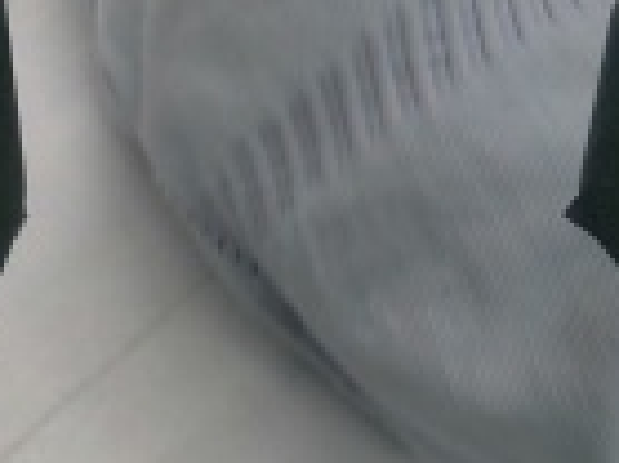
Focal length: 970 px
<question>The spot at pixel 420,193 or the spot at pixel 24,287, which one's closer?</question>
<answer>Closer: the spot at pixel 420,193</answer>
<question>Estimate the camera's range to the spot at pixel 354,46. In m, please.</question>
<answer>It's 0.155 meters away.</answer>
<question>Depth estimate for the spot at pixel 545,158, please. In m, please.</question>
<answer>Roughly 0.152 meters from the viewpoint.</answer>
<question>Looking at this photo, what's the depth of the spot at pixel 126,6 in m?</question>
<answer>It's roughly 0.182 meters from the lens.</answer>
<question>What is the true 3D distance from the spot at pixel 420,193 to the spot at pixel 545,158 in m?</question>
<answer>That's roughly 0.020 meters.</answer>
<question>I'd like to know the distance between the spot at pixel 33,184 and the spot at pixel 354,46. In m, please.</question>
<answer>It's about 0.087 meters.</answer>
